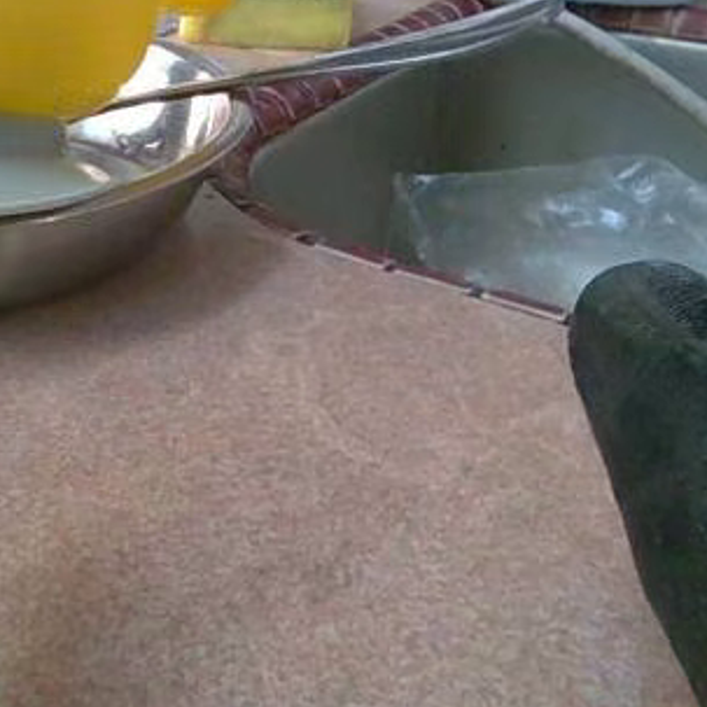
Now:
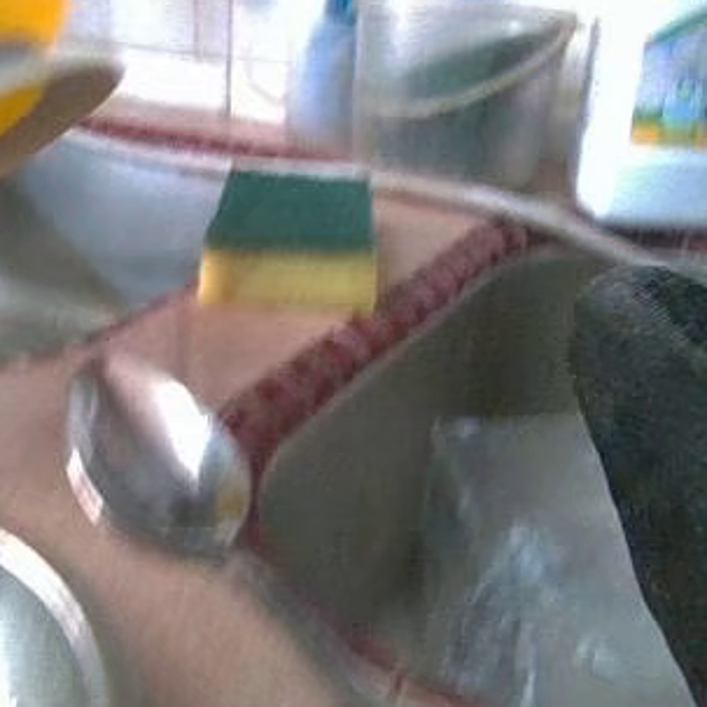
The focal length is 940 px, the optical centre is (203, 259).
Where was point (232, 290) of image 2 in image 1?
[211, 29]
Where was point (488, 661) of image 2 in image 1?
hidden
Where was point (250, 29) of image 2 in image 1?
out of view
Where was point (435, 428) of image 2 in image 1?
[396, 180]
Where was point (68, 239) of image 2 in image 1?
hidden
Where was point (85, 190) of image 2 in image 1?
out of view
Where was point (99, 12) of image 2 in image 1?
out of view
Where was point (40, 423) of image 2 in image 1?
hidden
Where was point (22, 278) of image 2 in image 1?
out of view
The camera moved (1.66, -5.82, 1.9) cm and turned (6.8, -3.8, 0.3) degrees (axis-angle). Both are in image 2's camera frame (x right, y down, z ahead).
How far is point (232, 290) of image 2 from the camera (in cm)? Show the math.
Match in image 1: (211, 29)
Lens distortion: small
With the camera's turn undone = (211, 29) rotated by (-6.8, 3.8, -0.3) degrees = (272, 144)
Disparity in y = 144 - 290 = -146 px
Pixels from centre = 144 - 259 = -115 px
Depth = (focal length * move down - pixels from centre * move ahead) / disparity = (940 * (-5.82) - (-115) * 1.9) / (-146) = (-5470.8 - (-218.5)) / (-146) = -5252.3 / (-146) = 36.0 cm
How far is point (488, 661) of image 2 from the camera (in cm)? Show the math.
Match in image 1: hidden, so can't triangulate
Depth: about 34.5 cm
